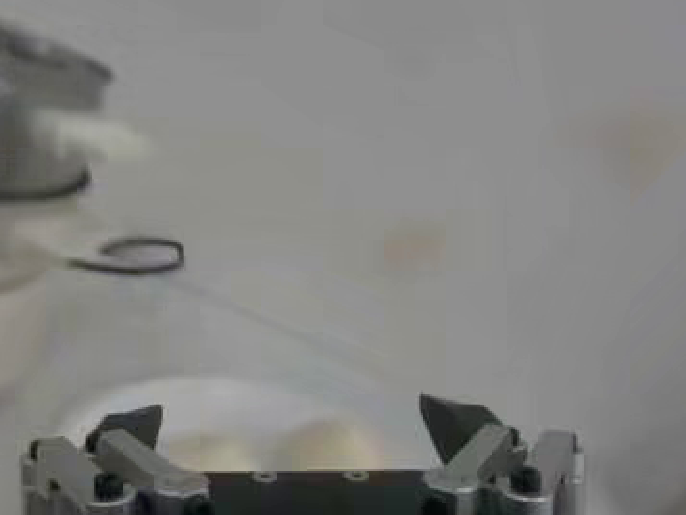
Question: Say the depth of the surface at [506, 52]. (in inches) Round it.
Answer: Roughly 23 in from the viewpoint.

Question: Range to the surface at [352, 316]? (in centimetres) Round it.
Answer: That's 65 cm.

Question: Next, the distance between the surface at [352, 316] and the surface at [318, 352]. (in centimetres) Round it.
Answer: Estimated: 5 cm.

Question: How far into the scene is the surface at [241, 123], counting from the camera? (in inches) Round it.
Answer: Approximately 25 in.

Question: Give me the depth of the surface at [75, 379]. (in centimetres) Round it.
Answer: It's about 40 cm away.

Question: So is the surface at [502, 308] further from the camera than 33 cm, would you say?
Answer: Yes.

